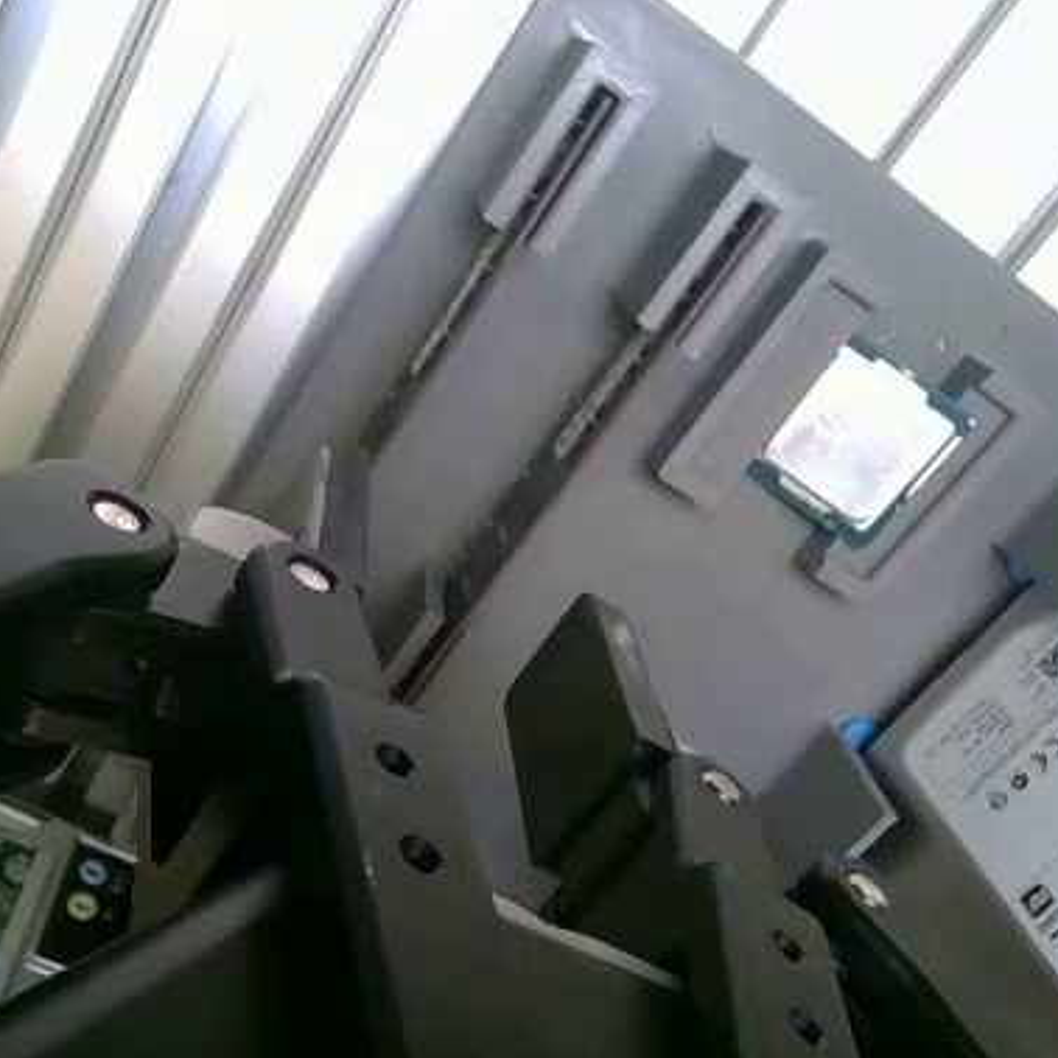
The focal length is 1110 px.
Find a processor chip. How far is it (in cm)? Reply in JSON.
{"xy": [869, 432], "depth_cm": 24.2}
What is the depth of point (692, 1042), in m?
0.086
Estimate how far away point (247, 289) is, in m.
0.237
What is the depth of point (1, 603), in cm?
8.7
